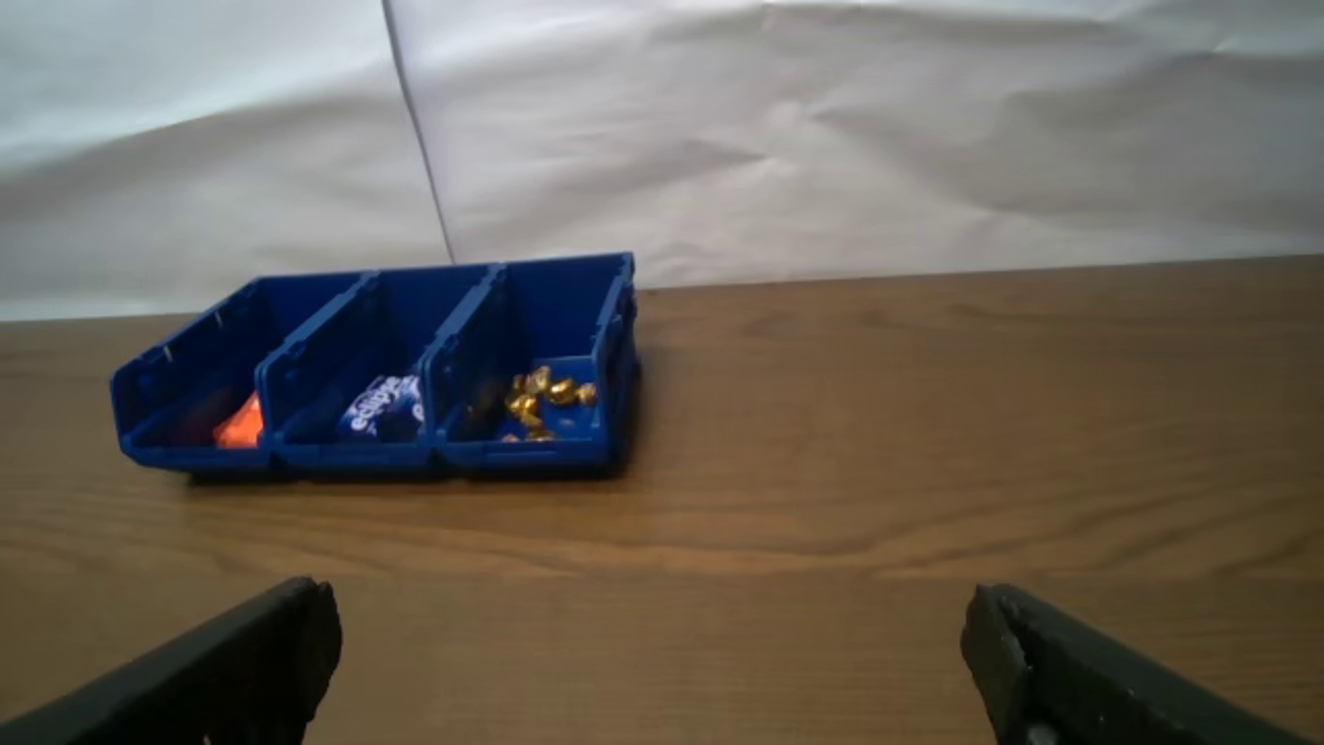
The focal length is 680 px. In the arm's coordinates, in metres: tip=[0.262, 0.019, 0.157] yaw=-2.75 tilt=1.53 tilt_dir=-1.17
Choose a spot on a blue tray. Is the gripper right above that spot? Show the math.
Blue tray: pixel (462, 323)
Where the gripper would land: below the image
Offset right in the image ~ -0.131 m
Offset up in the image ~ 0.286 m
Image right, in the arm's axes = (cos(yaw), sin(yaw)) = (cos(-2.75), sin(-2.75)) = (-0.924, -0.382)
Image up, in the arm's axes = (-sin(yaw), cos(yaw)) = (0.382, -0.924)
Move = offset right * image right + offset up * image up = -0.131 * (-0.924, -0.382) + 0.286 * (0.382, -0.924) = (0.230, -0.214) m
New position = tip + move = (0.262, 0.019) + (0.230, -0.214) = (0.492, -0.195) m
Length of the move = sqrt(0.230**2 + (-0.214)**2) = 0.314 m
Lined up (within 0.02 m)? 0.314 >= 0.02, so no
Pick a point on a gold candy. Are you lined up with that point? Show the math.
Gold candy: pixel (563, 390)
Where the gripper would land: below the image
Offset right in the image ~ -0.087 m
Offset up in the image ~ 0.317 m
Image right, in the arm's axes = (cos(yaw), sin(yaw)) = (cos(-2.75), sin(-2.75)) = (-0.924, -0.382)
Image up, in the arm's axes = (-sin(yaw), cos(yaw)) = (0.382, -0.924)
Move = offset right * image right + offset up * image up = -0.087 * (-0.924, -0.382) + 0.317 * (0.382, -0.924) = (0.201, -0.260) m
New position = tip + move = (0.262, 0.019) + (0.201, -0.260) = (0.463, -0.241) m
Length of the move = sqrt(0.201**2 + (-0.260)**2) = 0.329 m
Lined up (within 0.02 m)? 0.329 >= 0.02, so no
